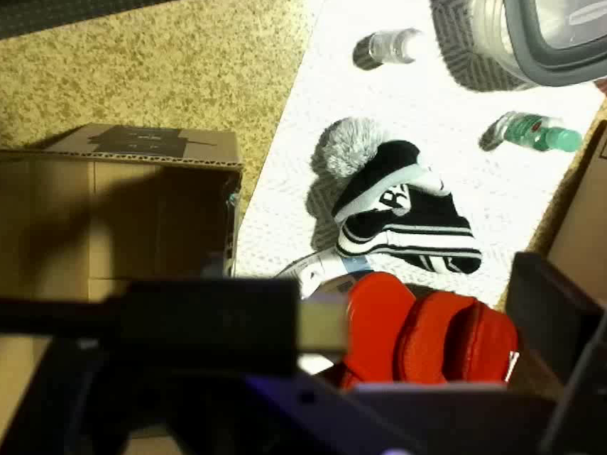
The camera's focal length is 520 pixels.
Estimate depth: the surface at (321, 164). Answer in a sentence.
I'd say 60.6 cm.
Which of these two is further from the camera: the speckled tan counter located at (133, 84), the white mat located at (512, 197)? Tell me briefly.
The white mat, by depth.
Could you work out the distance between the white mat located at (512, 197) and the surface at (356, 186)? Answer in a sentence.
My estimate is 23.3 cm.
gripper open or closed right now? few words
Looks open, jaws apart
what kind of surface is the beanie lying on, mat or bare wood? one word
Mat
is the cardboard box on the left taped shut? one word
No
